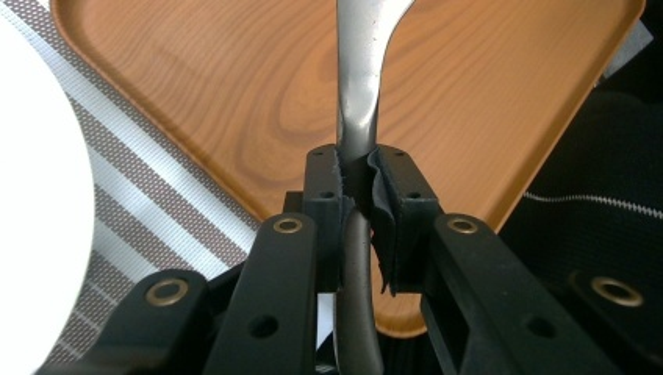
Operator: Locate the tray and estimate the distance from the camera (cm). If it isn't there, say "not visible".
Robot: (502, 94), 25 cm
Operator: Calculate the distance from point (421, 217) to the metal utensil at (360, 86). (Unit: cm) No need to be exact. Digits only. If it isn't there, say "not visible".
Robot: 4
